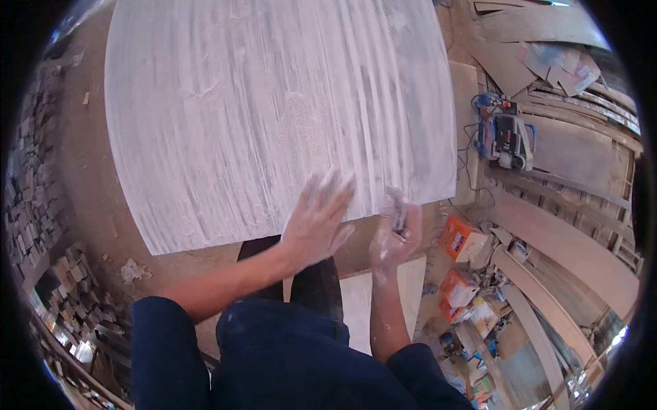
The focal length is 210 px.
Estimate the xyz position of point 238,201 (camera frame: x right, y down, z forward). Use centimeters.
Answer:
(-16.1, -0.7, 35.1)

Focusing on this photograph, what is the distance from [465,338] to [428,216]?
1.729 metres

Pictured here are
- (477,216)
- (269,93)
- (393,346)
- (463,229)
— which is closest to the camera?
(269,93)

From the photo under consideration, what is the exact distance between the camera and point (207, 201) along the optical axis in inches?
13.48

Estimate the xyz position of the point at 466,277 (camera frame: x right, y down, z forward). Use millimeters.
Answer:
(1243, 645, 1518)

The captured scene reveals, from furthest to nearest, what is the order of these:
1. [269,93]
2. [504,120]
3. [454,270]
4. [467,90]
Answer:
1. [454,270]
2. [467,90]
3. [504,120]
4. [269,93]

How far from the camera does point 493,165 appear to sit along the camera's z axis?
111.8cm

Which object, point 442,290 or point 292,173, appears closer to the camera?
point 292,173

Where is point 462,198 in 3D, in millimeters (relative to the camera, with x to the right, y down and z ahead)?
(948, -56, 1270)

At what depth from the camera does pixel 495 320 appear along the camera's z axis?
1.271 metres

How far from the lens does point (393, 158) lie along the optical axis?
1.163 ft

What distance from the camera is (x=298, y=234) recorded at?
12.88 inches

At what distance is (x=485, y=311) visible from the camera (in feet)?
4.526

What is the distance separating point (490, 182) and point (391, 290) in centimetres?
144.4

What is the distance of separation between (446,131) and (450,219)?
1189 mm

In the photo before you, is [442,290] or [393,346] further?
[442,290]

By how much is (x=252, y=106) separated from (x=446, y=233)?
146.6cm

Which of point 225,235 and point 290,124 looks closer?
point 290,124

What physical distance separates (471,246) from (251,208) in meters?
1.388

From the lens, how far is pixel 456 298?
4.536ft

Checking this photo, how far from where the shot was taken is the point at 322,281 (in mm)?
568

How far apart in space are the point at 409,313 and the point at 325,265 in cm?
96.5

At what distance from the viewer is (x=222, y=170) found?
325mm
